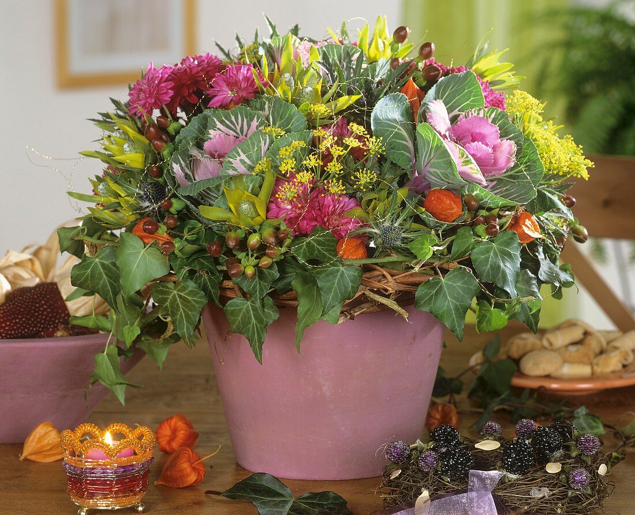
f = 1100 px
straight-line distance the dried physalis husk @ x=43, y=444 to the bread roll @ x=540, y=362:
22 in
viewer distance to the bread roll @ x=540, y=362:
50 in
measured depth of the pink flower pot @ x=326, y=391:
39 in
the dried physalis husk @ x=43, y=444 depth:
41 in
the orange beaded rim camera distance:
37 in
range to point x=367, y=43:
41 in
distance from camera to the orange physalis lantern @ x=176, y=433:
42 in
